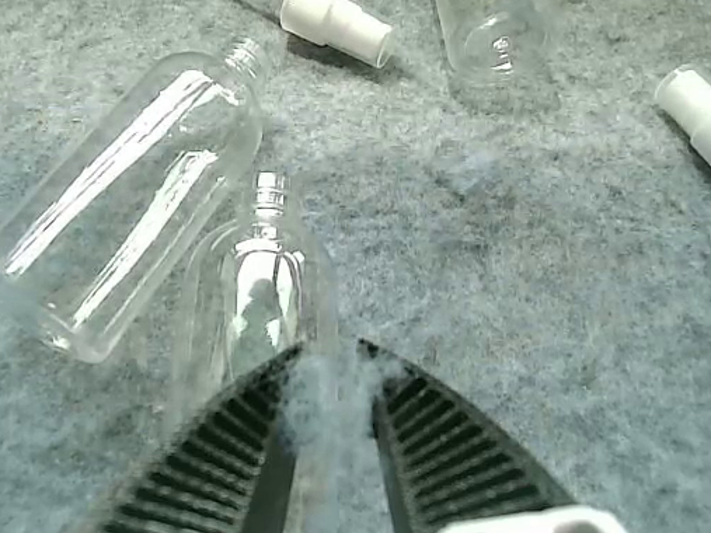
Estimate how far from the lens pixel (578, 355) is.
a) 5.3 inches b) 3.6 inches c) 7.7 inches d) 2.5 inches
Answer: c)
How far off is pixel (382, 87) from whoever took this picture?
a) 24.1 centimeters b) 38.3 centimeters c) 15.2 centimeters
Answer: a)
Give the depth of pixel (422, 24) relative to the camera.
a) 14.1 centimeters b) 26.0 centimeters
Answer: b)
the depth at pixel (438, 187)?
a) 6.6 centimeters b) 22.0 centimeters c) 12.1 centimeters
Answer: b)
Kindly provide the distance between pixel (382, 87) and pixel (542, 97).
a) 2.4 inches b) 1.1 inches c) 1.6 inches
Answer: a)
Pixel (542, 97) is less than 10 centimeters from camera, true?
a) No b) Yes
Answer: a)
